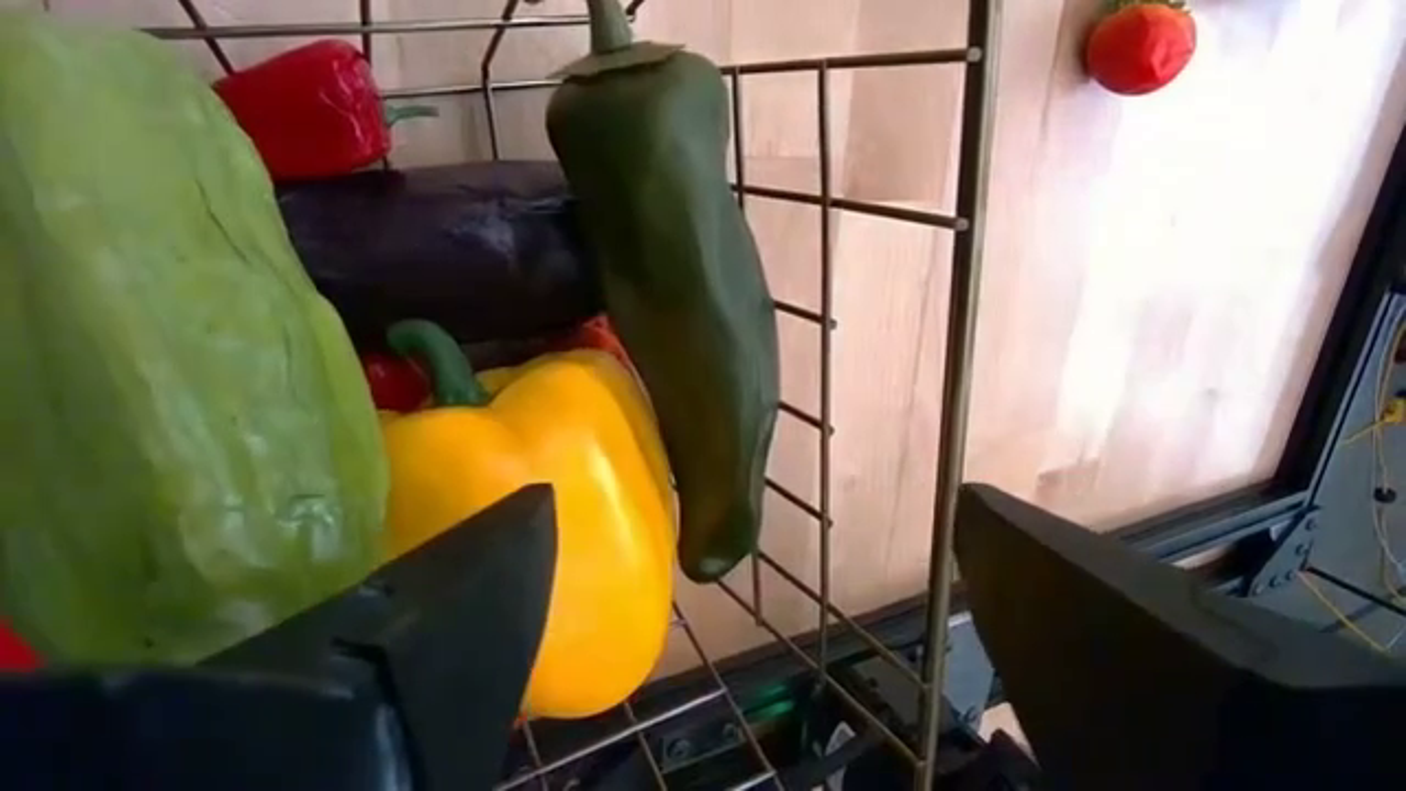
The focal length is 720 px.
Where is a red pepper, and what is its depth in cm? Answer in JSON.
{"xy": [308, 108], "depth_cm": 15.4}
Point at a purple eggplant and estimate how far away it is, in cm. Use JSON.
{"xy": [440, 242], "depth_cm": 16.2}
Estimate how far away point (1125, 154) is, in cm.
31.4
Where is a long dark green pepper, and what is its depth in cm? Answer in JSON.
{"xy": [668, 277], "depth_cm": 14.4}
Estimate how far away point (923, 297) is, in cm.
29.0
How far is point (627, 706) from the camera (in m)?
0.28
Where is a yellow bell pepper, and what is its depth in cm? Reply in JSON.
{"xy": [607, 528], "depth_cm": 14.2}
